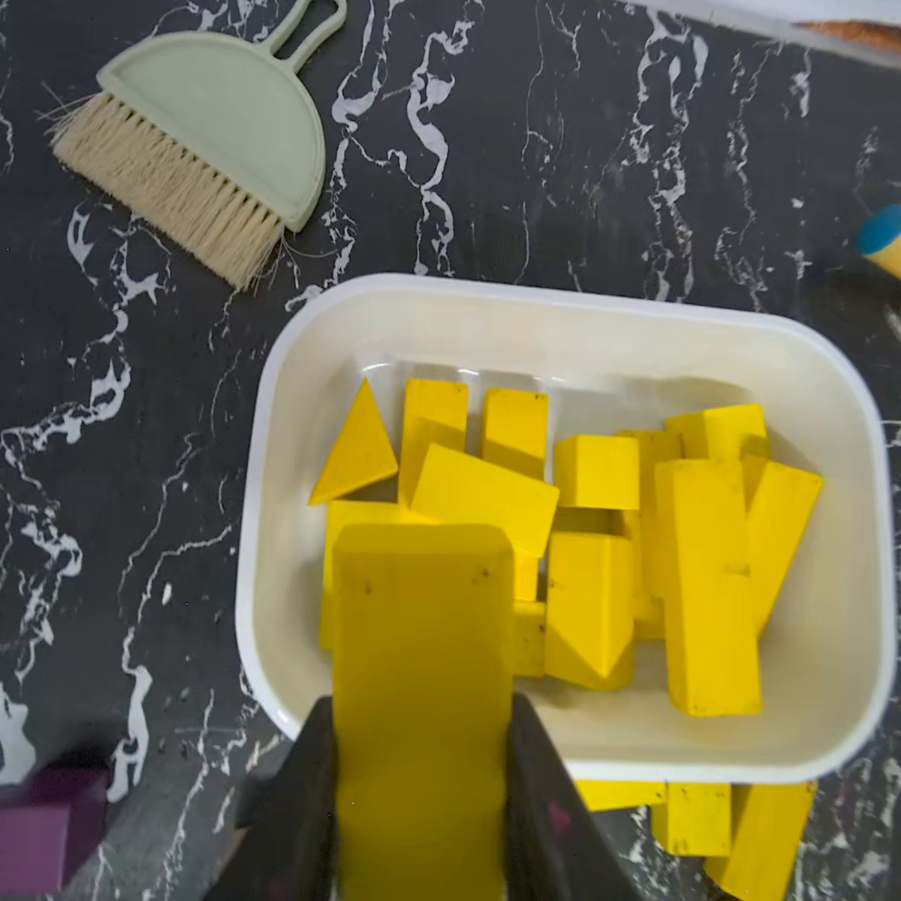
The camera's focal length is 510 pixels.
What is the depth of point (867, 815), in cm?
24.4
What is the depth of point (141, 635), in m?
0.23
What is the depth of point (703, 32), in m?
0.29
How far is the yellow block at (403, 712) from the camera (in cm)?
8.1
